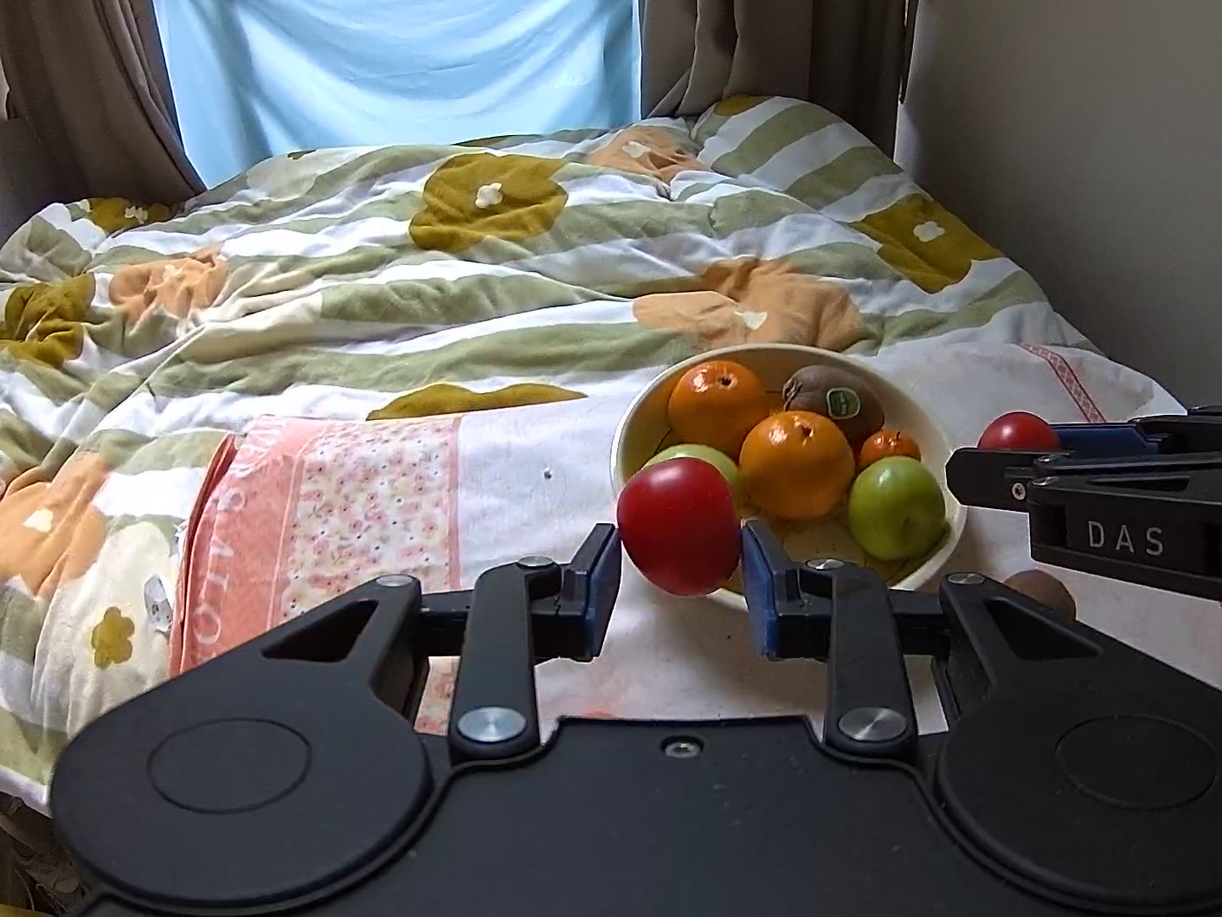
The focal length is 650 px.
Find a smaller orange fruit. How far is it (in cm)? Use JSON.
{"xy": [795, 457], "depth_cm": 32.3}
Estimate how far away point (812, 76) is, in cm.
131.2
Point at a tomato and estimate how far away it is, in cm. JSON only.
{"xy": [675, 516], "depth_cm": 13.8}
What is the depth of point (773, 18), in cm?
112.4
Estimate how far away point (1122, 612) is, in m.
0.299
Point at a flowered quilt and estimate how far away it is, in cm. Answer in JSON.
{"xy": [521, 269], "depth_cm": 85.2}
